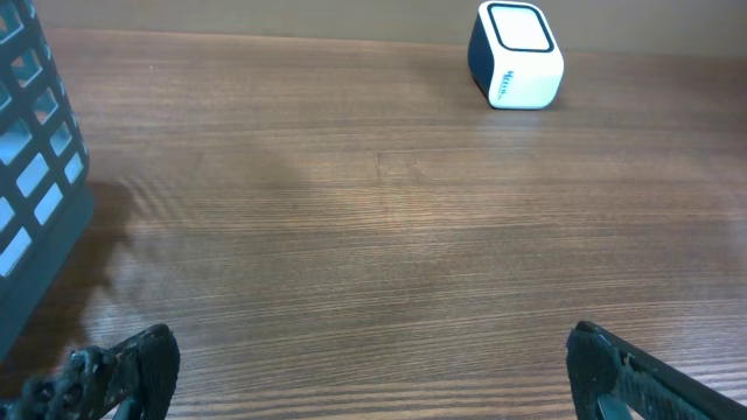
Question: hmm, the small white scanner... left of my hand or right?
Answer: right

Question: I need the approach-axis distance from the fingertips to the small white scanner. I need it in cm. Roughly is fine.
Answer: around 39 cm

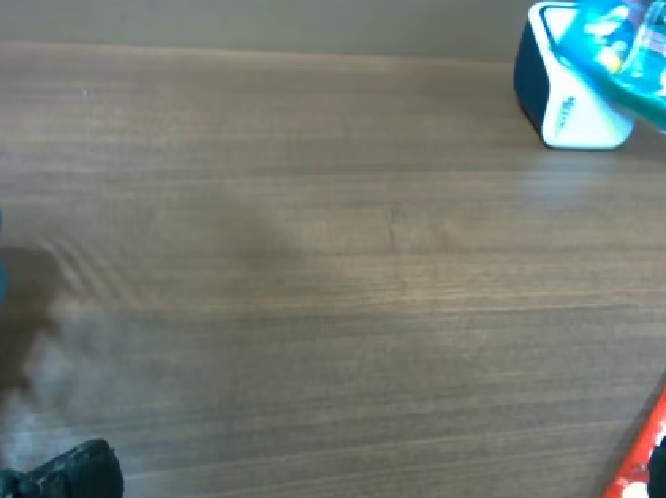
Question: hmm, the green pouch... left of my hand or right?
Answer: right

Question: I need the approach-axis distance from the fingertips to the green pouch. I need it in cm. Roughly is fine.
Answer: around 39 cm

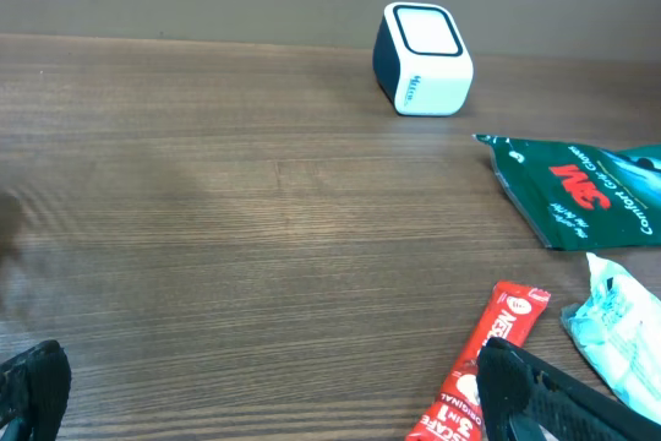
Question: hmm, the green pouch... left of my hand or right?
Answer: right

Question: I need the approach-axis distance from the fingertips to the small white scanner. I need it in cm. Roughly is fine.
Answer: around 39 cm

